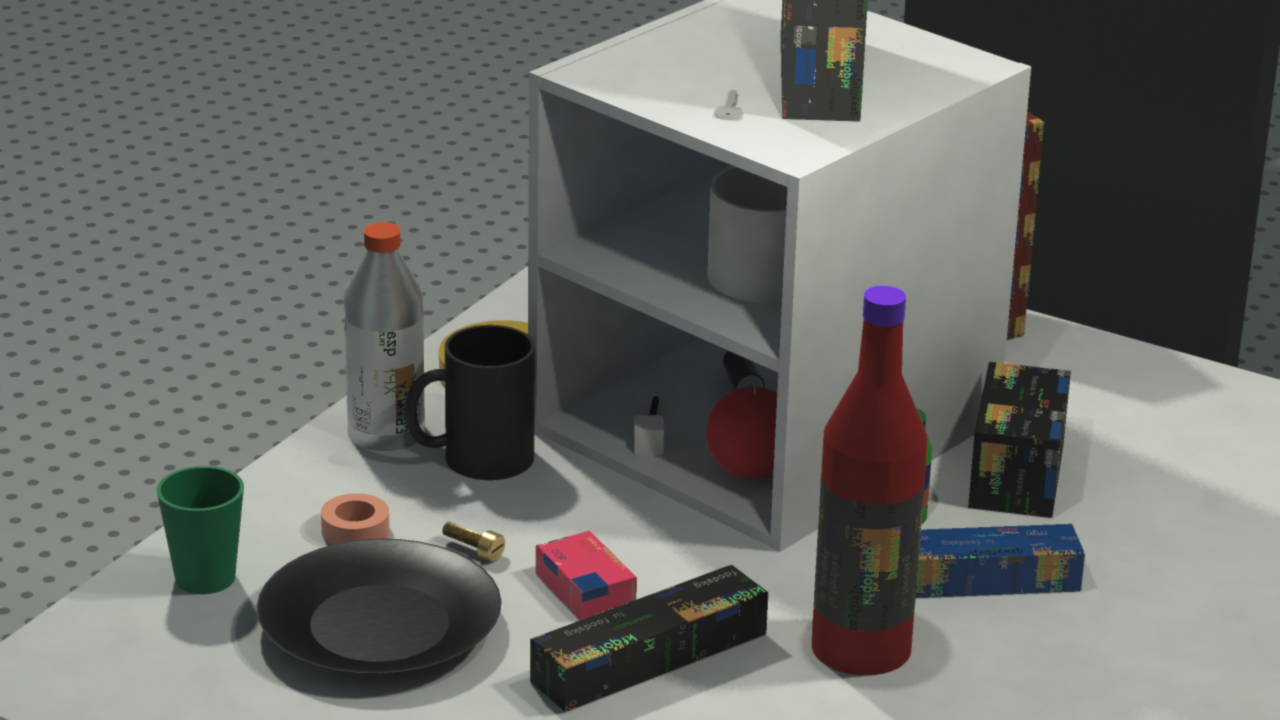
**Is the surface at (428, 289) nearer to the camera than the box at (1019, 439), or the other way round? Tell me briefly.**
Looks like the box at (1019, 439).

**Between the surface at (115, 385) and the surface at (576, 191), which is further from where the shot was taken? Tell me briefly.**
The surface at (115, 385) is more distant.

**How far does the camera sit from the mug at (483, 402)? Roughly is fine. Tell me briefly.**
Depth: 8 feet.

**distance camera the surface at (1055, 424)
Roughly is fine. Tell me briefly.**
Approximately 8 feet.

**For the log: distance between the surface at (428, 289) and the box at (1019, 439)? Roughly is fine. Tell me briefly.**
~7 feet

